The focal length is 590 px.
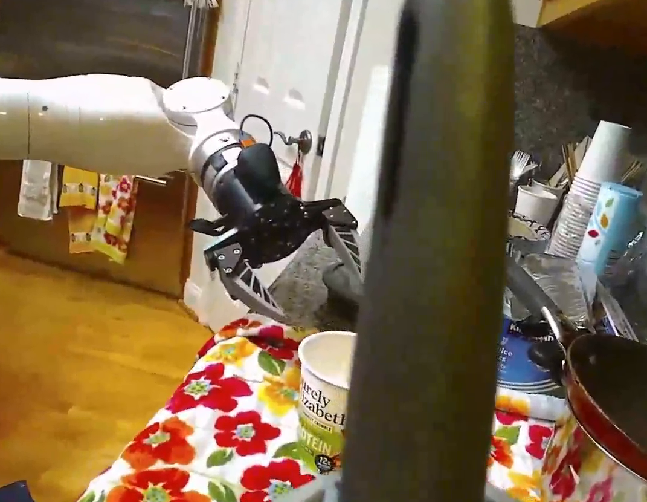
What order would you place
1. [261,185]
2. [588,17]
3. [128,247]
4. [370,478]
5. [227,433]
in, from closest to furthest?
[370,478] < [227,433] < [261,185] < [588,17] < [128,247]

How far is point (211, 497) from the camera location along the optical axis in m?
0.418

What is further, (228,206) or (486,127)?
(228,206)

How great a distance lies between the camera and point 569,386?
0.422 m

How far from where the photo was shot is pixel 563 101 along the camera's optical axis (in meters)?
1.386

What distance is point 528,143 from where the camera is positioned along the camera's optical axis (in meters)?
1.425

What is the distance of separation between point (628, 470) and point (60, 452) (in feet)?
5.467

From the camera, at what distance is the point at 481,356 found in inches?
3.21

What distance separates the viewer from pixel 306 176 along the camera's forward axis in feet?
5.982

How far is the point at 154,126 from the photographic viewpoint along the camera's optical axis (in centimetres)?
63.7

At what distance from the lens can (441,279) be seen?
8.0cm

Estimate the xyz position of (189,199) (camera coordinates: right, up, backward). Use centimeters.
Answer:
(-55.1, 21.7, -246.9)

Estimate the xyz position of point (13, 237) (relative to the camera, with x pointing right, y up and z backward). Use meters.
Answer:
(-1.406, 0.074, -2.701)

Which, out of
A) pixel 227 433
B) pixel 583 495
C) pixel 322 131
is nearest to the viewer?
pixel 583 495

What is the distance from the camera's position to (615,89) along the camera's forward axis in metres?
1.352

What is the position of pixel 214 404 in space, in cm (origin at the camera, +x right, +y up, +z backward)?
(-10.0, -13.4, -52.2)

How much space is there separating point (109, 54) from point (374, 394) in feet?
8.347

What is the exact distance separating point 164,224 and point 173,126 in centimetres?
193.5

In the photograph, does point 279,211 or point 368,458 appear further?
point 279,211

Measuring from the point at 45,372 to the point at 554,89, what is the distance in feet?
5.912

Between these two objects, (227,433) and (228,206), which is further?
(228,206)

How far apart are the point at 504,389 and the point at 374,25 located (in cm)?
120.1

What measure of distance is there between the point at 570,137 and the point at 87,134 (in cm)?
116.3
